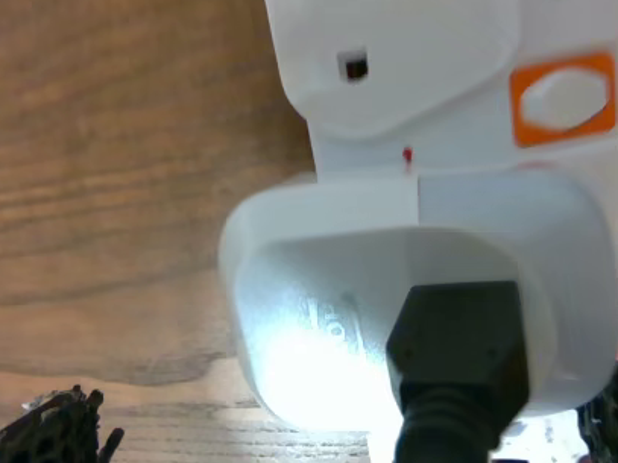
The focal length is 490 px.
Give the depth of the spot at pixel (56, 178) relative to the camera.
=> 16.3 centimetres
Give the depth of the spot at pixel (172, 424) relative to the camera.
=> 18.0 centimetres
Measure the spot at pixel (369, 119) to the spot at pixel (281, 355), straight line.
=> 5.1 centimetres
